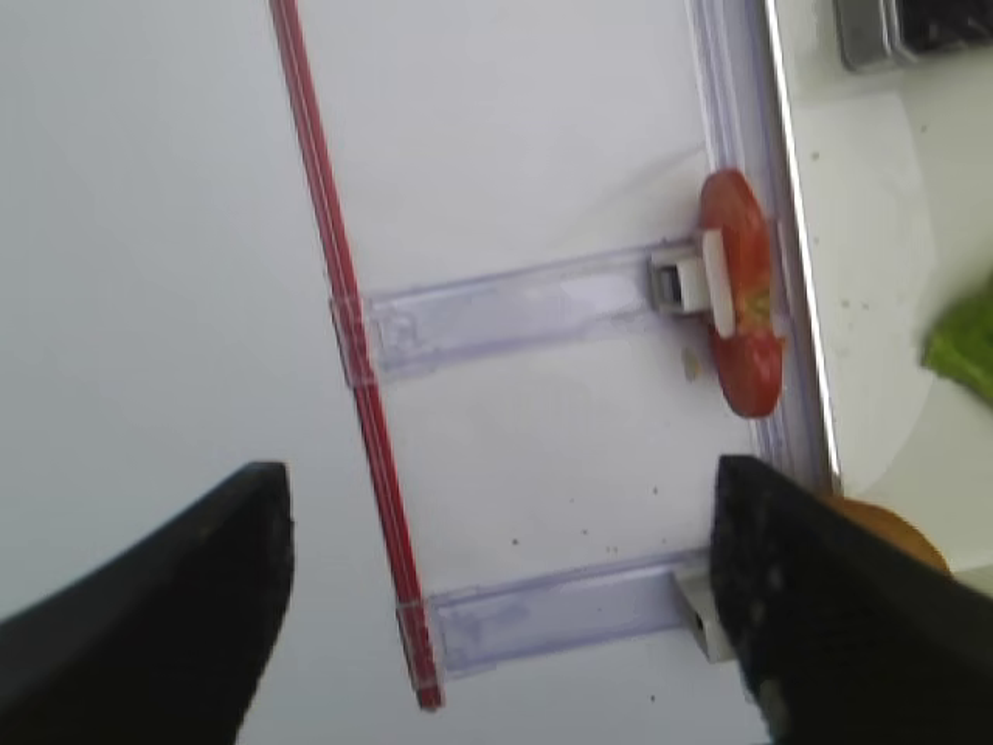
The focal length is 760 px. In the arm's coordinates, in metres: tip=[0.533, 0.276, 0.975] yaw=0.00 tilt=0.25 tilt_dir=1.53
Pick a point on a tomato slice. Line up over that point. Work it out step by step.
Tomato slice: pixel (747, 357)
Going straight down, the gripper lands at: (490, 341)
Error right in the image ≈ 0.090 m
Error up in the image ≈ 0.001 m
Image right, in the arm's axes = (cos(yaw), sin(yaw)) = (cos(0.00), sin(0.00)) = (1.000, 0.000)
Image up, in the arm's axes = (-sin(yaw), cos(yaw)) = (0.000, 1.000)
Move = error right · image right + error up · image up = 0.090 · (1.000, 0.000) + 0.001 · (0.000, 1.000) = (0.090, 0.001) m
Target = tip + move = (0.533, 0.276) + (0.090, 0.001) = (0.623, 0.277) m
Length of the move = √(0.090² + 0.001²) = 0.090 m
Lined up before moving (within 0.02 m)? 0.090 ≥ 0.02, so no
